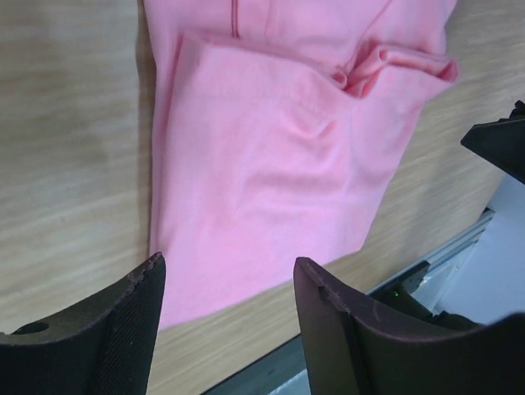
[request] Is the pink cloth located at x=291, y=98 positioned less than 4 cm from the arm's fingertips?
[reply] Nope.
